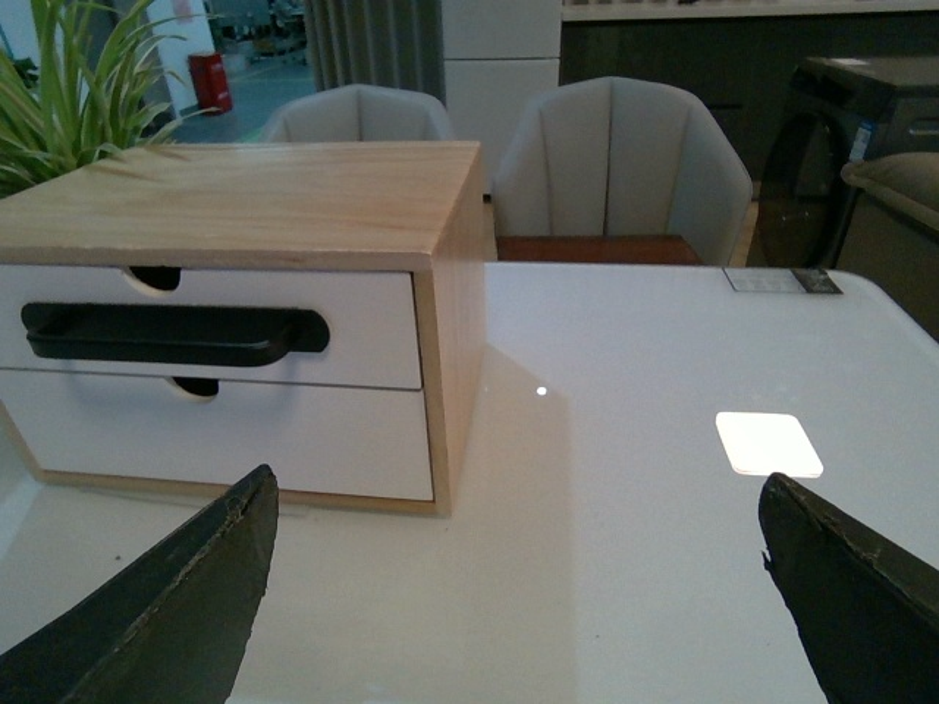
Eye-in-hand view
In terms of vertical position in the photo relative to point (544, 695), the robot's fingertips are further up.
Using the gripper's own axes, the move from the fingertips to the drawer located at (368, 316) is 2.7 inches to the left, 3.2 inches down and 9.2 inches forward.
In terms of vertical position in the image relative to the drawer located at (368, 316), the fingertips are further down.
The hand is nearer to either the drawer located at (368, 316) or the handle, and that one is the drawer.
